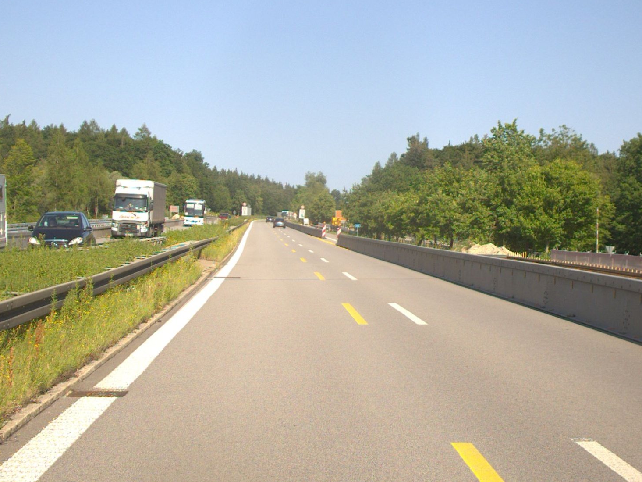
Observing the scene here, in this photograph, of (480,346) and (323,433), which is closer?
(323,433)

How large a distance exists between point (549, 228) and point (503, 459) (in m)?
59.2

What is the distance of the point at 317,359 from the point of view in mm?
16787

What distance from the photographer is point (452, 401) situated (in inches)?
505

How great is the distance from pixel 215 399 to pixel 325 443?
2653mm

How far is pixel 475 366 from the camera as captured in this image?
1598 cm

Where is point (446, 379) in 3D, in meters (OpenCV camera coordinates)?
(1.23, 1.35, 14.76)

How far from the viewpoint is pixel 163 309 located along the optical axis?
23.0 m

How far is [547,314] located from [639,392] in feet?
36.4

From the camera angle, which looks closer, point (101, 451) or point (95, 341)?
point (101, 451)

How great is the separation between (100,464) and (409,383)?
548 centimetres

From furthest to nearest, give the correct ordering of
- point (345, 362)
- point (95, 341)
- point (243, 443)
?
point (345, 362) → point (95, 341) → point (243, 443)

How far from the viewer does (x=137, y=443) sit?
10.4m

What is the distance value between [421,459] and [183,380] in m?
5.17

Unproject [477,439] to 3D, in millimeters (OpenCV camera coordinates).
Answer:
(1111, 1400, 10695)

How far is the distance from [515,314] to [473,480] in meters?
16.1

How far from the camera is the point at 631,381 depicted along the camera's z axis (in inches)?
574

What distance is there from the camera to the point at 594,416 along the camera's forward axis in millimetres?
11957

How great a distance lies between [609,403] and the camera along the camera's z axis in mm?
12831

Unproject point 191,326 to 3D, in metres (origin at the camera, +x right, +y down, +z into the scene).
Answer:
(-1.89, 1.23, 21.83)

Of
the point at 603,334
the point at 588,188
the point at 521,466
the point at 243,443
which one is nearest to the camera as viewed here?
the point at 521,466

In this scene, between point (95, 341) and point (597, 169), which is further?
point (597, 169)

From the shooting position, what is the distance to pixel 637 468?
9.41 metres
